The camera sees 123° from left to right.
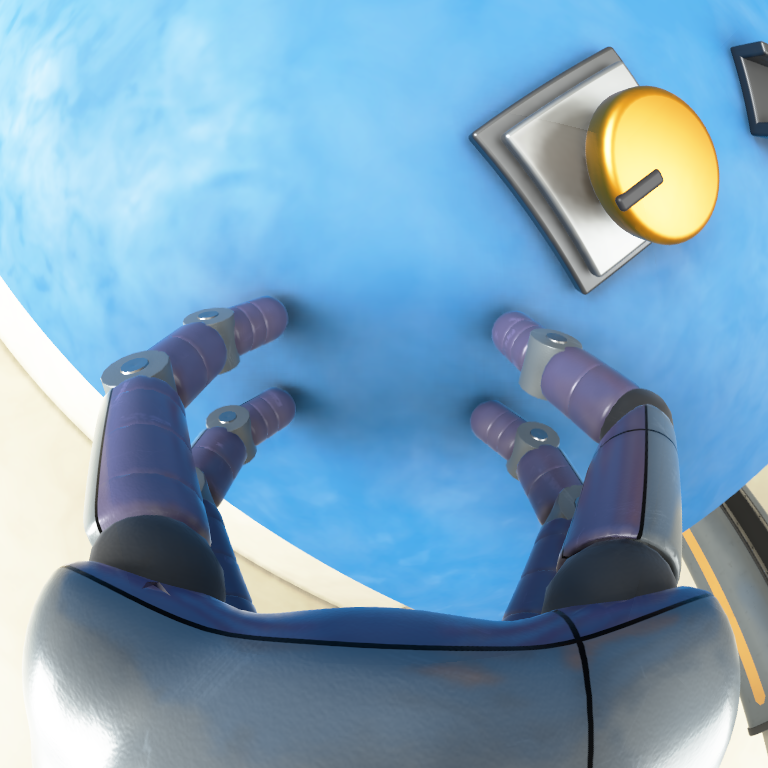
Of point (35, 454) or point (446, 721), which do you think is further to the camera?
point (35, 454)

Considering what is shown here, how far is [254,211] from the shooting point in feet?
0.42

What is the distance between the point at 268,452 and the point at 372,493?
65 mm

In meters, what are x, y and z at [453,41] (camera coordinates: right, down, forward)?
(0.026, -0.130, 0.090)

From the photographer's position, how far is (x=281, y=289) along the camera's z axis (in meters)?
0.14

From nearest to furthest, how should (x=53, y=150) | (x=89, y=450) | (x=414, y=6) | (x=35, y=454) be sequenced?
(x=414, y=6) → (x=53, y=150) → (x=35, y=454) → (x=89, y=450)

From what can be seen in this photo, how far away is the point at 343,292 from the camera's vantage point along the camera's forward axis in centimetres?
14.5

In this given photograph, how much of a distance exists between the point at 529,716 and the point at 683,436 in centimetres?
24.6

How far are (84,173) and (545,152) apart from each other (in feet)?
0.68

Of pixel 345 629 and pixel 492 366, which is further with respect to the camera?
pixel 492 366

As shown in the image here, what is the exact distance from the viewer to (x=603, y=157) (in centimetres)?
7.2

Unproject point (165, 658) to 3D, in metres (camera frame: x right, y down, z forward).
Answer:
(-0.021, 0.027, 0.023)

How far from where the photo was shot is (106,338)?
0.16 m

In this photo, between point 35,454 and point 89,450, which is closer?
point 35,454

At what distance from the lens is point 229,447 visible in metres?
0.13

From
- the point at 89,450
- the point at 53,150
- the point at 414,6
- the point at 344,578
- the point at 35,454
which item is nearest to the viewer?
the point at 414,6

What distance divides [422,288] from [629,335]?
0.350 feet

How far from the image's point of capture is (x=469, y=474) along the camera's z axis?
194 mm

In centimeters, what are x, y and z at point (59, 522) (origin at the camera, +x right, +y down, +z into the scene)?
(-127.5, 54.4, 91.7)

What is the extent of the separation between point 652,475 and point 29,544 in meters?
1.64

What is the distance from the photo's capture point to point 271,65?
96 millimetres

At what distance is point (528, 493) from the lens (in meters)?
0.13

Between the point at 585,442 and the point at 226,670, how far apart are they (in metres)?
0.20
